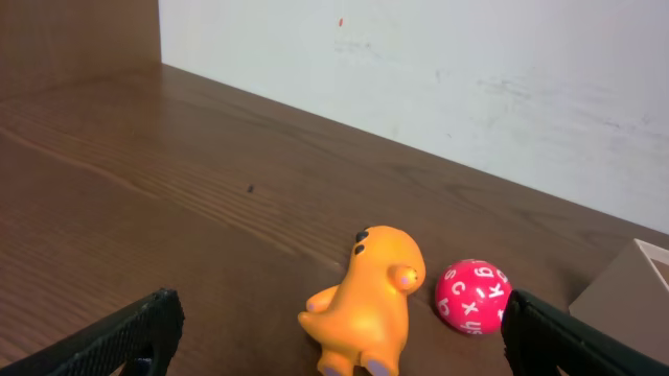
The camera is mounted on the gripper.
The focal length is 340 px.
> To place the red lettered ball at the orange toy, which direction across the image would it travel, left or right?
left
> As seen in this image, should the gripper go up or down to move away from the orange toy?
up
